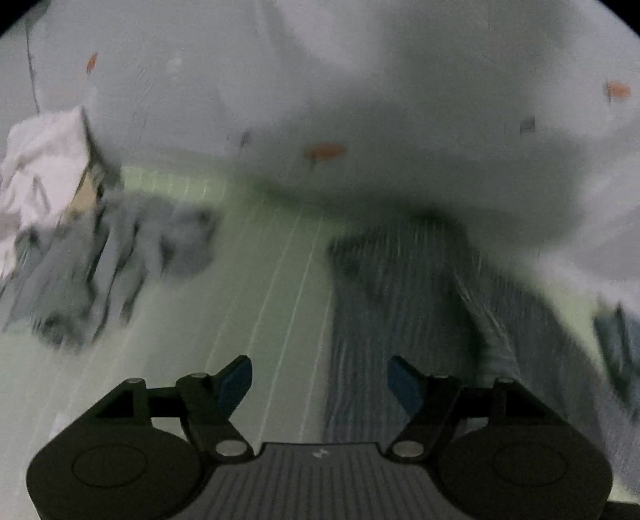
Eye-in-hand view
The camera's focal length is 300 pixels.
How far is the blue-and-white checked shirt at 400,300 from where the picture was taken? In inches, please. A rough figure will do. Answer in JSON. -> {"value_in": 14}
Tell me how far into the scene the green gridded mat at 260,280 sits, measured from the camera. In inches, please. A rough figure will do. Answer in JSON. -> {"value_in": 15}
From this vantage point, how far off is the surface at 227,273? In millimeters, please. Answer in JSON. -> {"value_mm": 385}
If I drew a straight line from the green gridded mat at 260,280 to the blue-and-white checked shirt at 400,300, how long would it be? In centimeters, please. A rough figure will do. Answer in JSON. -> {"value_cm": 18}
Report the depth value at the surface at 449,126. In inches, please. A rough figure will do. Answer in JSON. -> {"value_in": 12}
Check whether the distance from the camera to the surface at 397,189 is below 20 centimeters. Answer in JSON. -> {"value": false}
